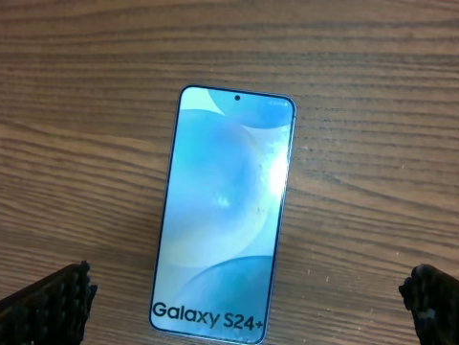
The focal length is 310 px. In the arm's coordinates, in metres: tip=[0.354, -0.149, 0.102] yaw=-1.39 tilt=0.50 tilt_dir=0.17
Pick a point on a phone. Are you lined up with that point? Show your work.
Phone: pixel (230, 156)
Spot straight below the gripper: (237, 234)
Error right in the picture ≈ -0.004 m
Error up in the picture ≈ 0.049 m
Picture right, in the arm's axes = (cos(yaw), sin(yaw)) = (cos(-1.39), sin(-1.39)) = (0.180, -0.984)
Picture up, in the arm's axes = (-sin(yaw), cos(yaw)) = (0.984, 0.180)
Move = error right * picture right + error up * picture up = -0.004 * (0.180, -0.984) + 0.049 * (0.984, 0.180) = (0.047, 0.013) m
New position = tip + move = (0.354, -0.149) + (0.047, 0.013) = (0.401, -0.136) m
Distance to move = sqrt(0.047^2 + 0.013^2) = 0.049 m
Lined up (within 0.02 m)? 0.049 >= 0.02, so no
